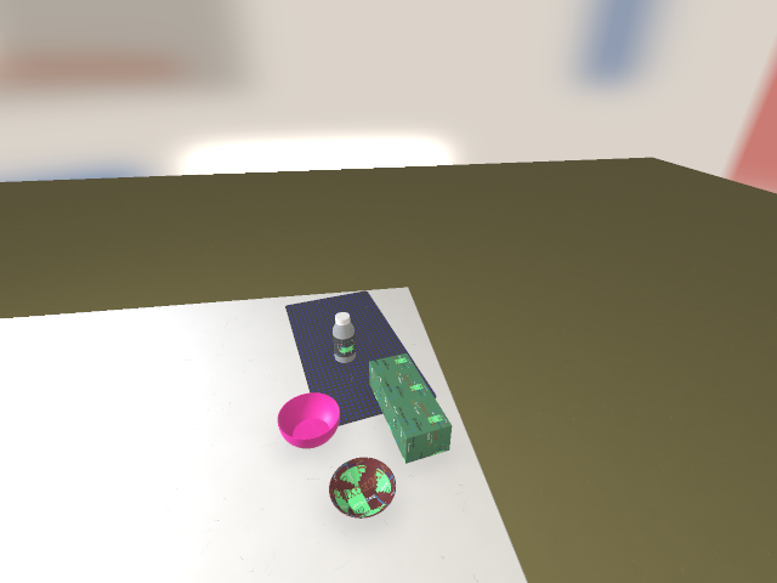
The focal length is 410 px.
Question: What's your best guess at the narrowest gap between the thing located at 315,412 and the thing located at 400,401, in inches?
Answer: 3.1

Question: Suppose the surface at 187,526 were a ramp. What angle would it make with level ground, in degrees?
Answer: 0

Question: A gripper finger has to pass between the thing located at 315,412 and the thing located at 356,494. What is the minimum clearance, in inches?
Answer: 2.2

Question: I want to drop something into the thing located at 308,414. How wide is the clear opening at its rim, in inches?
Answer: 3.9

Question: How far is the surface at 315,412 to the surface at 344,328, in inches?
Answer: 6.9

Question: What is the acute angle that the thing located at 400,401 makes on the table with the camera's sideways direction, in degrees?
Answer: 71

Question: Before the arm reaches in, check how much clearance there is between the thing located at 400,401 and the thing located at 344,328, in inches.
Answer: 3.3

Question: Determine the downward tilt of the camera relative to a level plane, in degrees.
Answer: 30

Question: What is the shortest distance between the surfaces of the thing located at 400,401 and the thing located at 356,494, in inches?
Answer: 1.5

